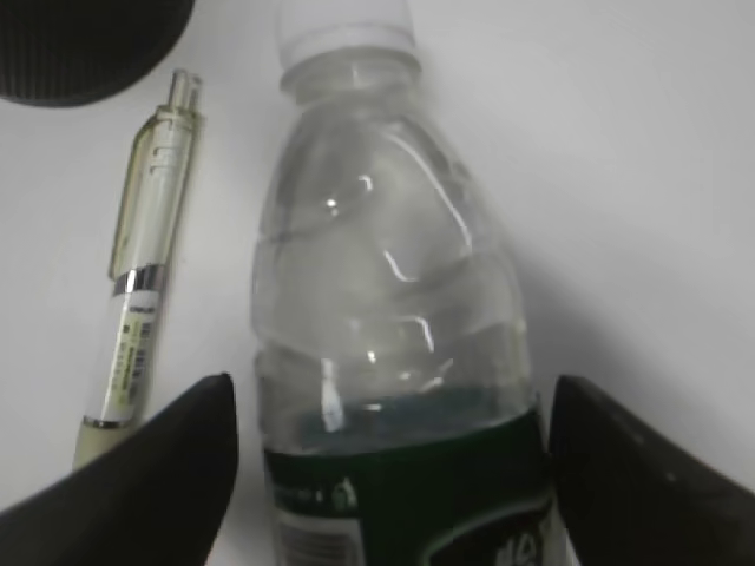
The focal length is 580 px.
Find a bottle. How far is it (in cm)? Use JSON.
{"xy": [399, 415], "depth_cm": 10.2}
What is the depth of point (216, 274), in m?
0.157
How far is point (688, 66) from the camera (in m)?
0.162
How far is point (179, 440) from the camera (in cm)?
9.2
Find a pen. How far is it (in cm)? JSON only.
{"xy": [163, 144], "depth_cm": 15.2}
